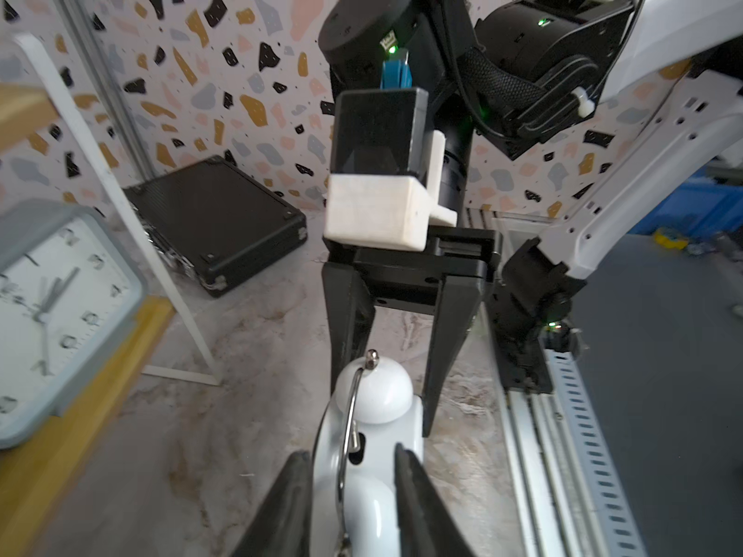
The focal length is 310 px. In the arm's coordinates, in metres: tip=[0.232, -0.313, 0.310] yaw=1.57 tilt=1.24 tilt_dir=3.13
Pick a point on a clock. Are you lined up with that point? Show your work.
Clock: at (27, 302)
Going straight down, the gripper lands at: (352, 493)
Gap right in the picture ≈ -0.214 m
Gap up in the picture ≈ 0.107 m
Picture right, in the arm's axes = (cos(yaw), sin(yaw)) = (cos(1.57), sin(1.57)) = (0.001, 1.000)
Picture up, in the arm's axes = (-sin(yaw), cos(yaw)) = (-1.000, 0.001)
Move = gap right × picture right + gap up × picture up = -0.214 × (0.001, 1.000) + 0.107 × (-1.000, 0.001) = (-0.107, -0.214) m
Goal = tip + move = (0.232, -0.313) + (-0.107, -0.214) = (0.125, -0.527) m
Distance to move = √((-0.107)² + (-0.214)²) = 0.239 m
Lined up (within 0.02 m)? 0.239 ≥ 0.02, so no
